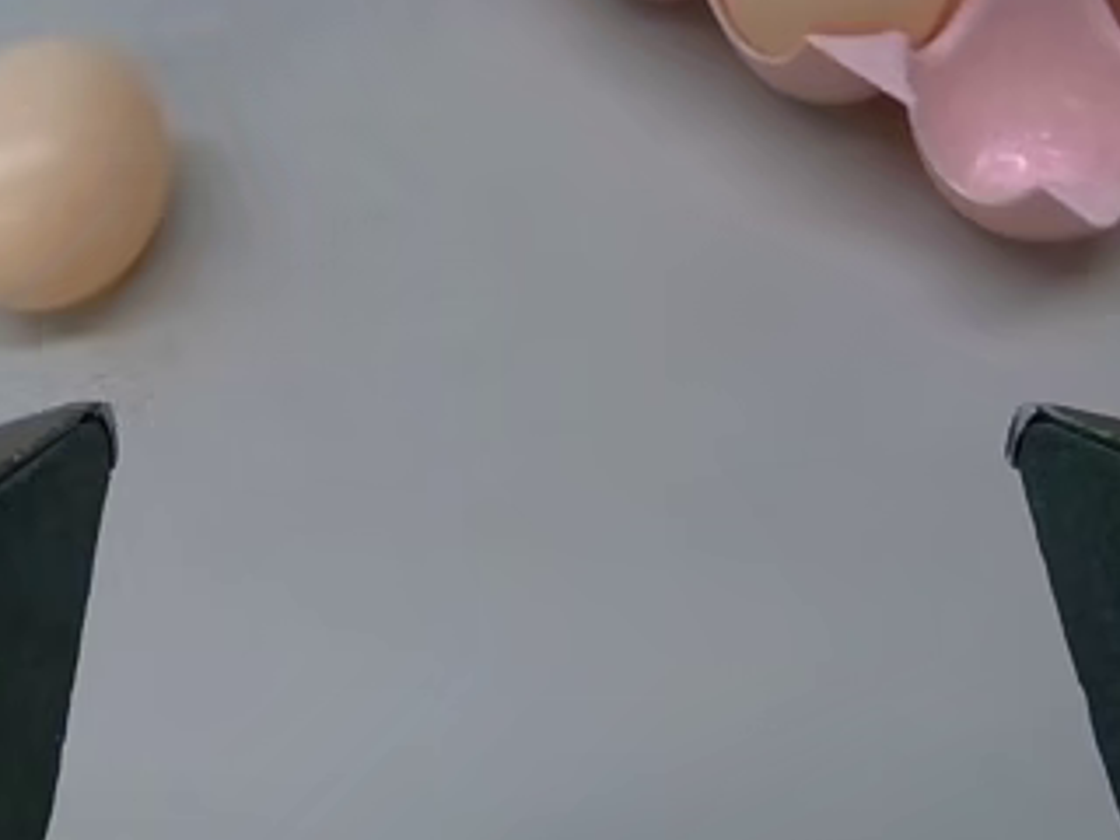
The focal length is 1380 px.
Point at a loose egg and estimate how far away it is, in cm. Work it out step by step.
Pixel: (50, 173)
Opposite edges: (4, 47), (97, 296)
Span in pixels = √((97 - 4)² + (296 - 47)²) = 266 px
Physical span ≈ 4.2 cm
Depth = focal length · physical span / span in pixels = 1380 · 4.2 / 266 = 21.8 cm
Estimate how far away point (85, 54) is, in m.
0.221
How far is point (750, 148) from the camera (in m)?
0.245
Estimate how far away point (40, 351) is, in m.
0.223
